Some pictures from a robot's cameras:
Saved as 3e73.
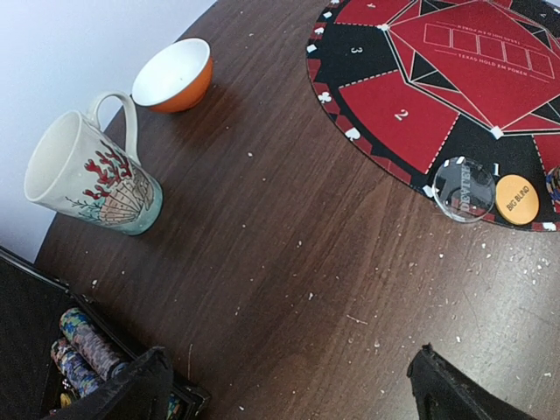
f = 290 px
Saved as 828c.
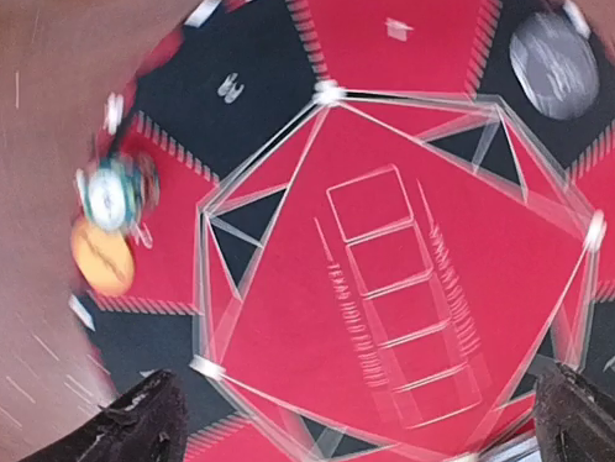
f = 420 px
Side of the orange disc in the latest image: left.
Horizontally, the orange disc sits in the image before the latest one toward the right.
